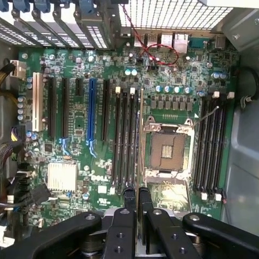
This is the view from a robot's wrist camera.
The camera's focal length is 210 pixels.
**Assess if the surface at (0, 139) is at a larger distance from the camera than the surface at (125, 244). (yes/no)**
yes

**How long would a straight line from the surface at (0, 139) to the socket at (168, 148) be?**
10 inches

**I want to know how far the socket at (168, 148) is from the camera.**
13 inches

